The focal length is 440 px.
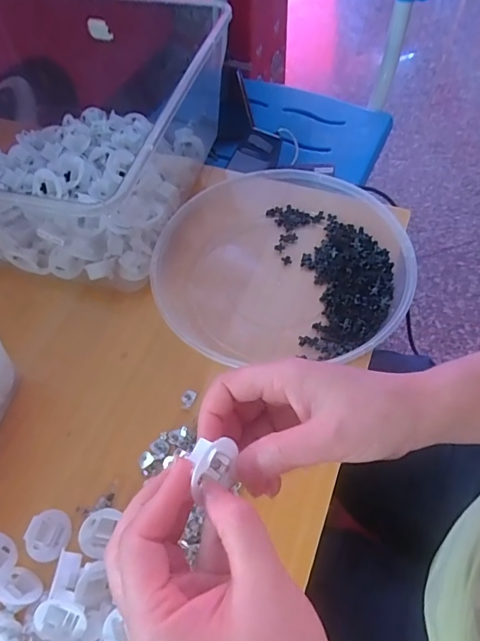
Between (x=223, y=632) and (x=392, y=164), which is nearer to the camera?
(x=223, y=632)

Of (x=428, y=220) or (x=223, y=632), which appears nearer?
(x=223, y=632)

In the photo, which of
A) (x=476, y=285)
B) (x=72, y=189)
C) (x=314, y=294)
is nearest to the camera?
(x=314, y=294)

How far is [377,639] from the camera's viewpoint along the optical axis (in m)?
0.340

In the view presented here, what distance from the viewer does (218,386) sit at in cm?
24.3

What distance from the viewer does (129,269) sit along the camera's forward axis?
0.445 metres

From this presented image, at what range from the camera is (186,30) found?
0.592 m

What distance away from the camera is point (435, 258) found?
45.45 inches

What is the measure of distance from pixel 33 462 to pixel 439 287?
3.294 ft

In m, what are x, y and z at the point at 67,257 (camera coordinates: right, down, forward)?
(-0.174, -0.064, 0.445)

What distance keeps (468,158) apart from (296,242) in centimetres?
137.5

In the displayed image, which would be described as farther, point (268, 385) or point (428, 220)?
point (428, 220)

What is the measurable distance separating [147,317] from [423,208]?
1118 mm

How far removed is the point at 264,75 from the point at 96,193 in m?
1.204

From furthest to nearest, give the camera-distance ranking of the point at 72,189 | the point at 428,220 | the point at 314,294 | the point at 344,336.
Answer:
the point at 428,220, the point at 72,189, the point at 314,294, the point at 344,336

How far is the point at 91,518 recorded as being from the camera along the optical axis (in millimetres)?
313

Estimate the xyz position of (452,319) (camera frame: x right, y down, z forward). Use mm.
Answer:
(500, -3, 1041)

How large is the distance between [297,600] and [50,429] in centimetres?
29.1

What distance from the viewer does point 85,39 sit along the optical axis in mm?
637

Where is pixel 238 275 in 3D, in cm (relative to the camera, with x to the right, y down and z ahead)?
(-0.1, -4.6, 44.9)

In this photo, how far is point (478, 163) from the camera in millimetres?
1519

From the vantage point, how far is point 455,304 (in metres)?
1.067

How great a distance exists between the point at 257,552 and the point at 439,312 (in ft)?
3.254
